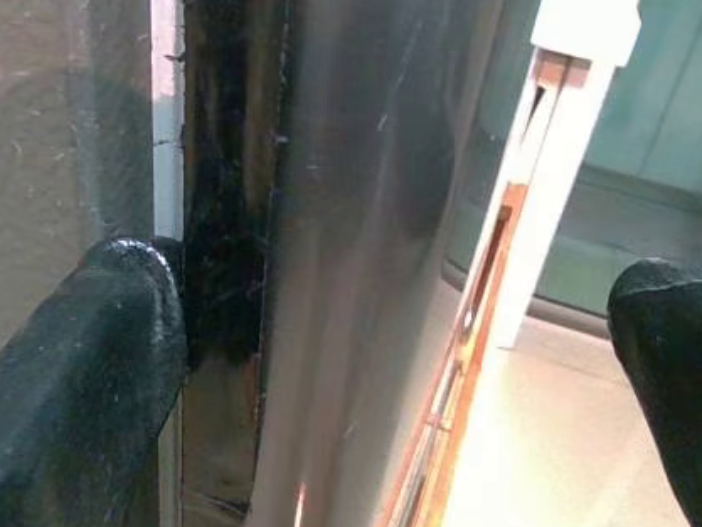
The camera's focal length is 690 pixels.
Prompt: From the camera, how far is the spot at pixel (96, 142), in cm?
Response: 8.3

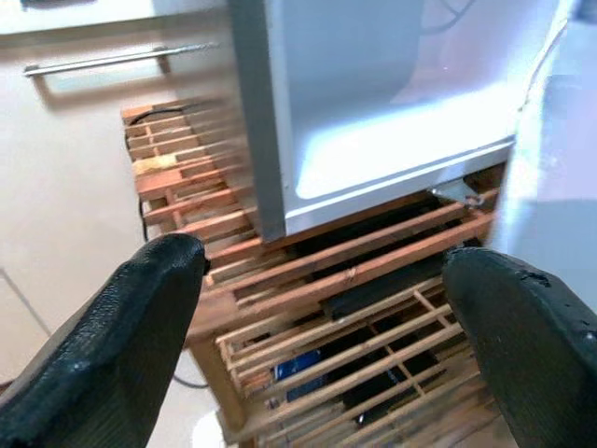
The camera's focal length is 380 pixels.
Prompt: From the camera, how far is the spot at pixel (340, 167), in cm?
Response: 39.4

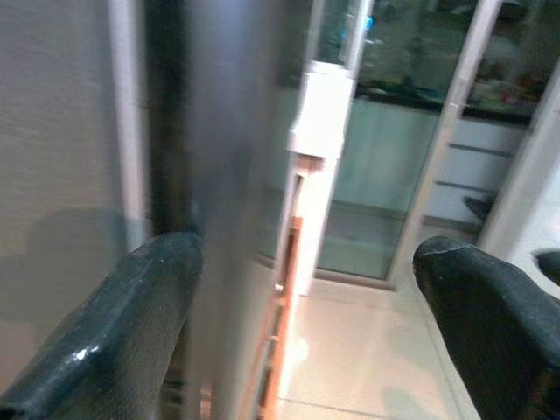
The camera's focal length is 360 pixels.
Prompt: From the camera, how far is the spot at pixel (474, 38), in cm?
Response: 105.6

